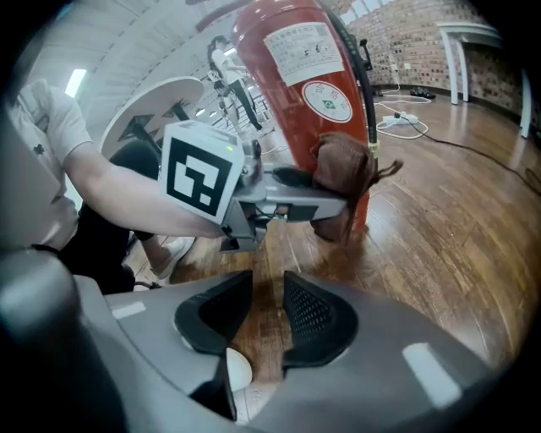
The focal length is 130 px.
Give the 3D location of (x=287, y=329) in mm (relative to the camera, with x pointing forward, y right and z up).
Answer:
(171, 27, -192)

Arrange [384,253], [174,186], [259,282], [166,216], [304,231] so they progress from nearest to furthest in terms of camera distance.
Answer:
[174,186] < [166,216] < [384,253] < [259,282] < [304,231]

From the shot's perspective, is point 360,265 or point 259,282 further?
point 259,282

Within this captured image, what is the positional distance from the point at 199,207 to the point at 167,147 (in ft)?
0.178

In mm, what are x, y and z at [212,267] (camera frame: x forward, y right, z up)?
(346, -177, -158)

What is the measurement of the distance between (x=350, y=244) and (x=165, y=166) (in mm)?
290

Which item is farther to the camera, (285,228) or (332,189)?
(285,228)

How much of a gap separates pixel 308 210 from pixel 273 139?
1.134m

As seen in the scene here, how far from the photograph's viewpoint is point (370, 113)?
12.4 cm

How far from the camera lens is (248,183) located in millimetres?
113

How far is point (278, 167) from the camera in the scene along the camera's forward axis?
0.542 feet

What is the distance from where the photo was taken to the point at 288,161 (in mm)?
590

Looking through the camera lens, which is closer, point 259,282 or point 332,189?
point 332,189

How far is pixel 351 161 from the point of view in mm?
96

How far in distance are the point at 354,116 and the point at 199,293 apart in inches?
8.09

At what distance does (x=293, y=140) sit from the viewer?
0.150 meters

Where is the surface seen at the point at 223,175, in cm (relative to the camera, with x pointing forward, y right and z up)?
(8.7, -3.5, 2.8)

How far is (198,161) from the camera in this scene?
8.0cm

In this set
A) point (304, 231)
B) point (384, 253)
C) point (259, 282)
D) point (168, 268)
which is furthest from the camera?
point (168, 268)

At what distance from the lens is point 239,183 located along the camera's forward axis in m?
0.111

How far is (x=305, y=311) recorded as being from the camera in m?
0.074

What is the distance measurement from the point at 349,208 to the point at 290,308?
12.3 centimetres

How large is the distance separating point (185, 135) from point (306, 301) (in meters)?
0.139
